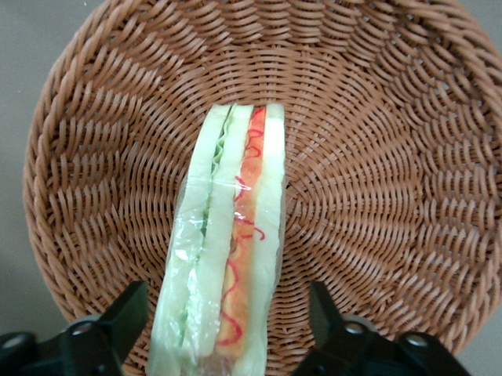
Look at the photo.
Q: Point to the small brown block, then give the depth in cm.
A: There isn't a small brown block in this view.
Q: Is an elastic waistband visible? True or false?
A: false
Q: What lateral and vertical jog brings the TCP onto the line toward the basket @ (391,157)?
A: 11.0 centimeters to the right; 6.7 centimeters up
Q: Where in the image can you see the sandwich?
A: (234,236)
